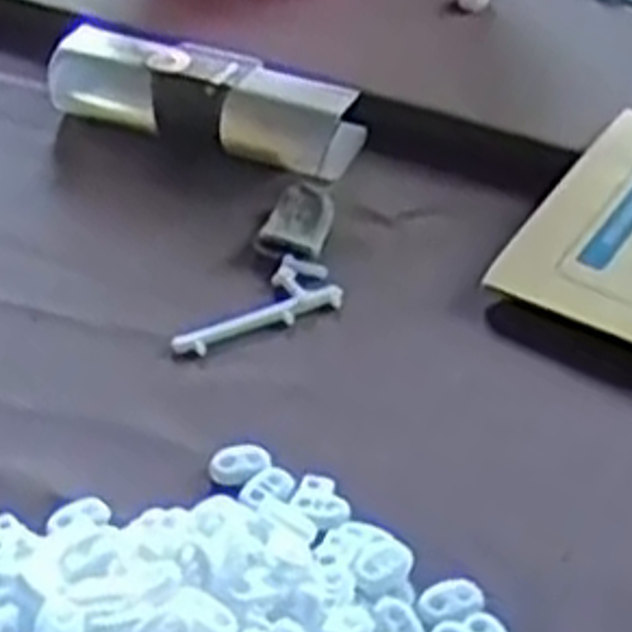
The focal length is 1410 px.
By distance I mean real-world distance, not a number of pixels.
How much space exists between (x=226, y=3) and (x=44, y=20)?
0.10 metres

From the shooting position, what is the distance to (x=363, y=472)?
51.6 centimetres

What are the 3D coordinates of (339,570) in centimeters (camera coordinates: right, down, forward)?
(0.8, 8.5, 47.0)

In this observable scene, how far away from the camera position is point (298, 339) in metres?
0.59

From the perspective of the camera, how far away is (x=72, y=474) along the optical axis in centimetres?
52.0

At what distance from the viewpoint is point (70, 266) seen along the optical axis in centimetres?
62.8

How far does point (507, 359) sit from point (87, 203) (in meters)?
0.22

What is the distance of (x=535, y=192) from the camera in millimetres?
668

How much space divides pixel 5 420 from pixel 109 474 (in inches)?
2.16

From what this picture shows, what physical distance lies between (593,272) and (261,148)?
0.585 feet

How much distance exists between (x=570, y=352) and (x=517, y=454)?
0.213 ft

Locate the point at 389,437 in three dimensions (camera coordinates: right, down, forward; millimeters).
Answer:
(28, 46, 536)

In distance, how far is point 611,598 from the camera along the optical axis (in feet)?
1.56

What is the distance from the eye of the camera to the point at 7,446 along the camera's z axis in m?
0.53

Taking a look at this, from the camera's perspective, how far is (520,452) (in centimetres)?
53.2

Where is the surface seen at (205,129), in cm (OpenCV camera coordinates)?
(-5.4, -9.1, 68.4)

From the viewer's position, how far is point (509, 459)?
0.53m

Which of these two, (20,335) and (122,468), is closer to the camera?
(122,468)

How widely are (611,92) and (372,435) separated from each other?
0.33m

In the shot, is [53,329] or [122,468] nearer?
[122,468]
